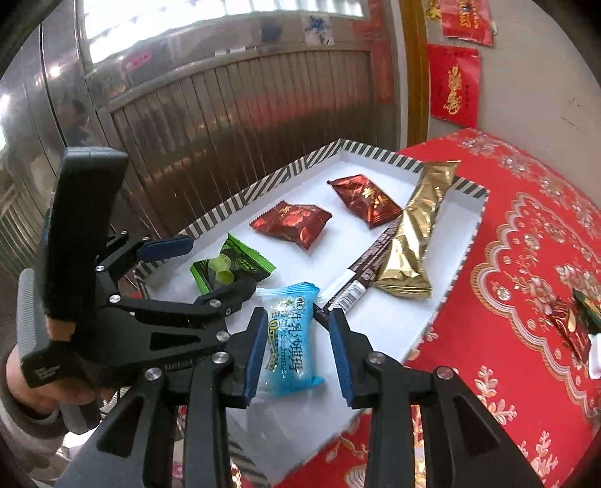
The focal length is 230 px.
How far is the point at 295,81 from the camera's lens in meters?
0.38

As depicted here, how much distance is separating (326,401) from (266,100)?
0.48 m

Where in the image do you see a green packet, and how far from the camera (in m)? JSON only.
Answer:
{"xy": [233, 267], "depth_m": 0.185}

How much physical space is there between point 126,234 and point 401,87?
2.441ft

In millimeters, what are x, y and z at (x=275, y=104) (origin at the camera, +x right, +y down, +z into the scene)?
(-46, -302, 400)

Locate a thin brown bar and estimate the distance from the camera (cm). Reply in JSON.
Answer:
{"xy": [361, 278], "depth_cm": 17.8}

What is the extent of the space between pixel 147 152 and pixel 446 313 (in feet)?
1.56

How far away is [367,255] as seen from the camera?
0.627 feet

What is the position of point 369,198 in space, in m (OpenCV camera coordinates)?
(0.073, -0.056, 0.222)

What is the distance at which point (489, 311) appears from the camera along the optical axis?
141mm

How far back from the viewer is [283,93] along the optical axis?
392 millimetres

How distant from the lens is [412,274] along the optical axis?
0.509ft

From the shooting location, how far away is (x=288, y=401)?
12.9 cm

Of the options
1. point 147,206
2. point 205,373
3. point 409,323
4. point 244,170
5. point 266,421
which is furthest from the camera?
point 244,170

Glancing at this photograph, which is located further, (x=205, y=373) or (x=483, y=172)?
(x=483, y=172)

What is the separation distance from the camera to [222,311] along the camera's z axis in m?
0.13

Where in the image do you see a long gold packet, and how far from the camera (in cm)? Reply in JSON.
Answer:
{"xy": [413, 233], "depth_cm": 17.0}

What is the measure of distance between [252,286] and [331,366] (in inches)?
3.30

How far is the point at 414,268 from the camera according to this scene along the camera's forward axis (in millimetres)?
156

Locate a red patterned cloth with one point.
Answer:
(526, 263)

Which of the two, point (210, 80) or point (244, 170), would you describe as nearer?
point (210, 80)

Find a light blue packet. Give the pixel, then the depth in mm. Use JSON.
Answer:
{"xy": [289, 338], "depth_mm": 140}
